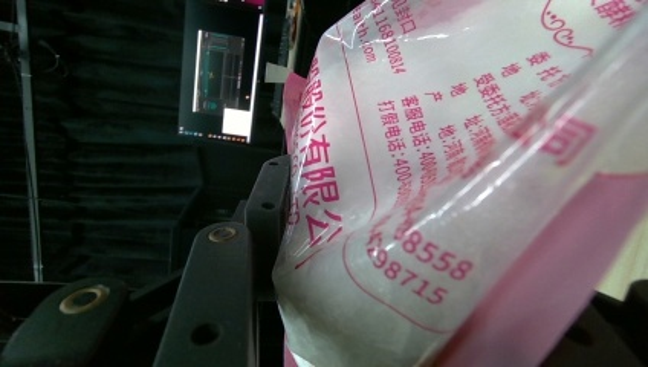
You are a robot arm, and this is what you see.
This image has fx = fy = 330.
(1) depth of pixel (17, 210)
A rough figure will do.
Solution: The camera is 2.2 m from pixel (17, 210).
(2) What's the distance from my viewpoint to pixel (32, 109)? A rough figure will do.
Solution: Roughly 2.0 m from the viewpoint.
(3) How far is pixel (152, 29) from me, looking through this camera? A rough figure will do.
Solution: 2.0 m, roughly.
(4) I'd like the distance from the camera to pixel (16, 262). A rough figure will do.
Solution: The depth is 2.3 m.
(5) Is the camera more than 1.7 m away from pixel (55, 211)?
Solution: yep
